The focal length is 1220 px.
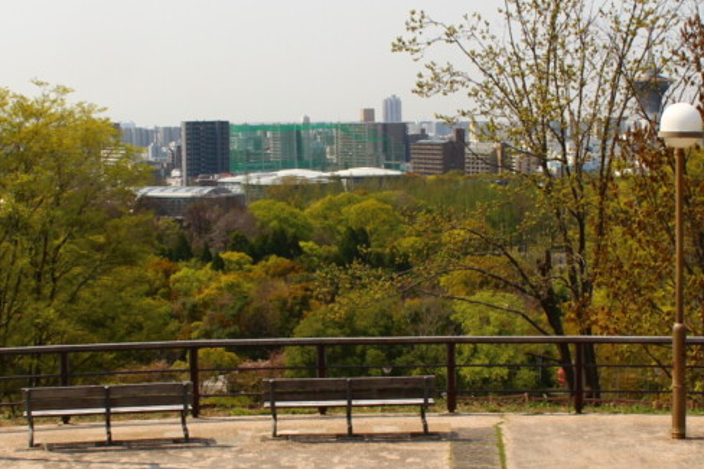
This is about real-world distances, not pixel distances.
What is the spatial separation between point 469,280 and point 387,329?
20.7m

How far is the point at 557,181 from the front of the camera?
25.3 meters

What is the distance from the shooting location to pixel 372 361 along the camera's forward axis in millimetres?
51272

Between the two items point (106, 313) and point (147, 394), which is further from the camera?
point (106, 313)

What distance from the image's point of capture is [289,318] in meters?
63.9

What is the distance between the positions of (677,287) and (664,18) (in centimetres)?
1380

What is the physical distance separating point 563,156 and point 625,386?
594cm

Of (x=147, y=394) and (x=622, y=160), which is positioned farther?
(x=622, y=160)

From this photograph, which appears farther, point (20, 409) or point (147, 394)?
point (20, 409)

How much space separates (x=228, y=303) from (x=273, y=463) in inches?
2002

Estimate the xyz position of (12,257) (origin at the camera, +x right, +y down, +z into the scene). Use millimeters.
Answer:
(-10731, 728, 38914)

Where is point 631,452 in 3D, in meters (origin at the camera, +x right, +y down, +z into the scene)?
(2.84, 2.22, 12.40)

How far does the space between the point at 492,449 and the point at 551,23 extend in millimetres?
14870

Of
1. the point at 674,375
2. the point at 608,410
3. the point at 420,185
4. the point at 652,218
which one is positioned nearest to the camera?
the point at 674,375

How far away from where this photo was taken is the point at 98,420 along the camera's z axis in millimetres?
14584

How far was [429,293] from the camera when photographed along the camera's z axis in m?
28.2

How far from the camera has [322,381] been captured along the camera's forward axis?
543 inches

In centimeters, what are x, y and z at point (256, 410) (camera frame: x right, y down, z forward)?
(-124, 229, 1596)

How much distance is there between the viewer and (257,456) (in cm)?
1256

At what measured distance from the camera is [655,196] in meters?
21.2

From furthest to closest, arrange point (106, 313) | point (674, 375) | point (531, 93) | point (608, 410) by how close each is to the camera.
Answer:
point (106, 313) > point (531, 93) > point (608, 410) > point (674, 375)

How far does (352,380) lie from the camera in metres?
13.7

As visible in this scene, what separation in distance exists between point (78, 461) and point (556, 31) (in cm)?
1628
